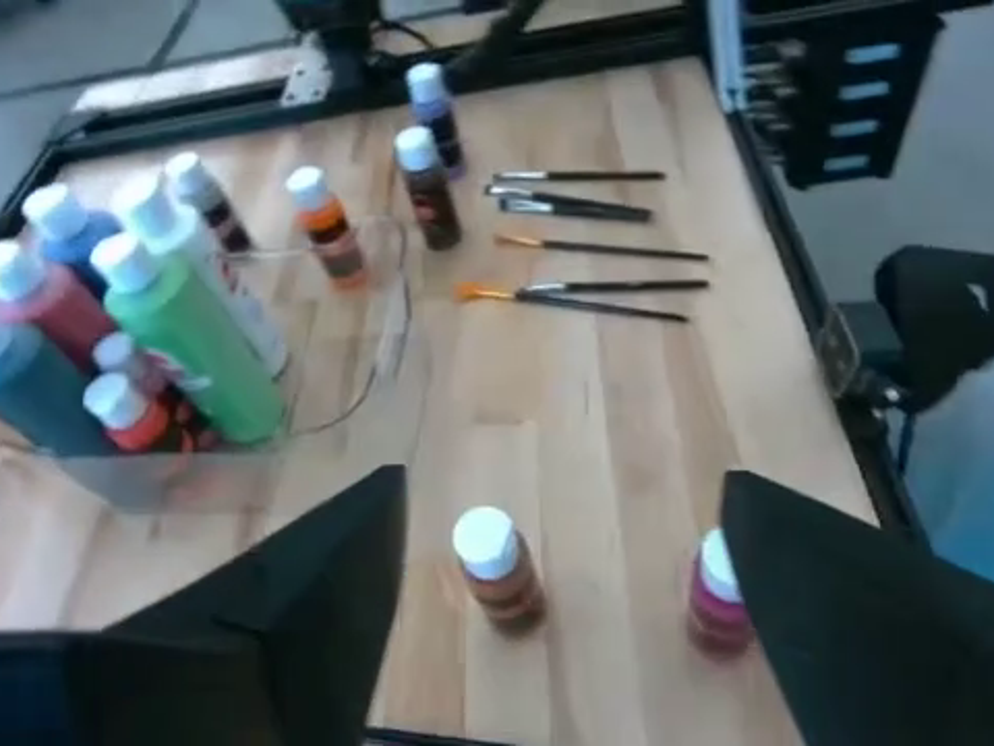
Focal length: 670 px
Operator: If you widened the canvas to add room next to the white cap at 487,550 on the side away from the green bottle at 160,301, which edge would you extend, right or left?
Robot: right
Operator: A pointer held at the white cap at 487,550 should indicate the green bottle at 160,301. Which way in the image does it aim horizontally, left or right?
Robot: left
